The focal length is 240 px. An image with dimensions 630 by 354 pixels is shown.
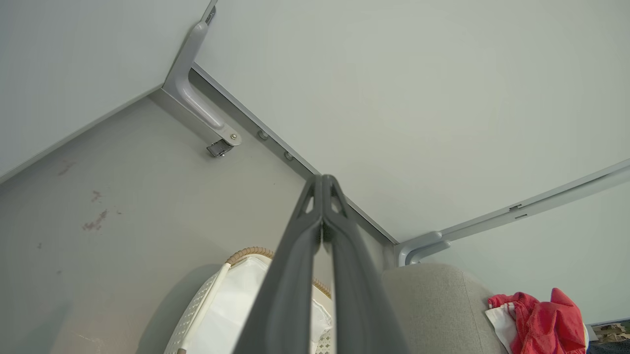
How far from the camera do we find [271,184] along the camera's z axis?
720mm

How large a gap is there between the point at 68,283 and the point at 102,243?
72 millimetres

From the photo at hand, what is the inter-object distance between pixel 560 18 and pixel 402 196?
555 millimetres

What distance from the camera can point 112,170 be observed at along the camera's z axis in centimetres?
44.7

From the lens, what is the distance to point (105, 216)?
1.333 ft

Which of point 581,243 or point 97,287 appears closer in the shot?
point 97,287

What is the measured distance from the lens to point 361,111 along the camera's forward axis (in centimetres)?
62.3

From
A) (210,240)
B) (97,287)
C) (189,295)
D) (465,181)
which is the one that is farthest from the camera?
(465,181)

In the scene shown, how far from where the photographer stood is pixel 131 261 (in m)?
0.402

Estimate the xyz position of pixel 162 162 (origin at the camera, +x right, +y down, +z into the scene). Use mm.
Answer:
(-341, -13, 524)

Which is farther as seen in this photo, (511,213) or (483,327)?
(511,213)

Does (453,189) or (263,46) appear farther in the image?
(453,189)

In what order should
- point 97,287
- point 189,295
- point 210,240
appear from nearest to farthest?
point 97,287, point 189,295, point 210,240

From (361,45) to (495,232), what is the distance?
77.1 centimetres

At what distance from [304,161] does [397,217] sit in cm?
39.4

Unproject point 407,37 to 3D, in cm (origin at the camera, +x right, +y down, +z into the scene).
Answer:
(19.4, -27.6, 49.8)

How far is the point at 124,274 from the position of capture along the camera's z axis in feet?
1.270

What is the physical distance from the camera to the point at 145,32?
1.075ft

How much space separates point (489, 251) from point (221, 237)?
3.093 feet

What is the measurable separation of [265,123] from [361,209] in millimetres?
447

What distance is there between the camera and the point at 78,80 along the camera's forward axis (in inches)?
11.12

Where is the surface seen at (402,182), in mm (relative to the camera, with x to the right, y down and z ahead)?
(272, 43, 746)

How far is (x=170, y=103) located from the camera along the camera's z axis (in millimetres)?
605
